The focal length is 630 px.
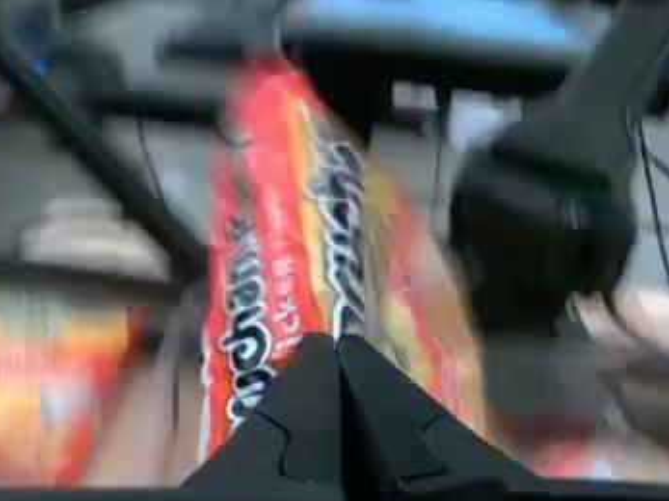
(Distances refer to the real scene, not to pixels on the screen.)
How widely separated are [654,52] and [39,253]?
1.265 ft

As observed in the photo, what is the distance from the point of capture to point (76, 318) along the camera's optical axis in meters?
0.371

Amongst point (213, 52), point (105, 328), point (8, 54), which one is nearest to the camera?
point (8, 54)

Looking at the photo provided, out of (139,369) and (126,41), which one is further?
(126,41)

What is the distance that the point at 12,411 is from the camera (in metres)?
0.304

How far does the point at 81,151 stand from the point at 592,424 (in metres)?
0.315

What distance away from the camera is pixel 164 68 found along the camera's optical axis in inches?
28.03

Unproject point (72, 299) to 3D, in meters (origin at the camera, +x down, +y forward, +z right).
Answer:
(0.031, 0.386, -0.168)

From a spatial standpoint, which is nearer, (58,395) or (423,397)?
(423,397)

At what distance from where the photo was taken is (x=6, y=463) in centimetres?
28.6

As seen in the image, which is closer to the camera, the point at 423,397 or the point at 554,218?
the point at 423,397

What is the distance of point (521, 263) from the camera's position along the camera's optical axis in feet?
1.055

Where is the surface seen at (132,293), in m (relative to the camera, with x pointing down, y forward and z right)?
(0.029, 0.402, -0.134)

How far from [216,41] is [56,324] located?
506 millimetres

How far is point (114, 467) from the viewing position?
0.970 ft

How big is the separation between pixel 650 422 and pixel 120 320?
31.7cm

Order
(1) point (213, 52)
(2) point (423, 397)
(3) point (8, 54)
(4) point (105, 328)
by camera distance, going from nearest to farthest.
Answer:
(2) point (423, 397) → (3) point (8, 54) → (4) point (105, 328) → (1) point (213, 52)

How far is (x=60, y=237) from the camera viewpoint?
0.446 meters

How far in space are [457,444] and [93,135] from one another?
28.6 centimetres

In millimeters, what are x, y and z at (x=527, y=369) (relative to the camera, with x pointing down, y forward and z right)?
(69, 380, 111)

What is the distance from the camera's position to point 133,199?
0.320 m

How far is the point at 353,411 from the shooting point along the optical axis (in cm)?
8.2

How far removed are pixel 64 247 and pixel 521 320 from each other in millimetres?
309
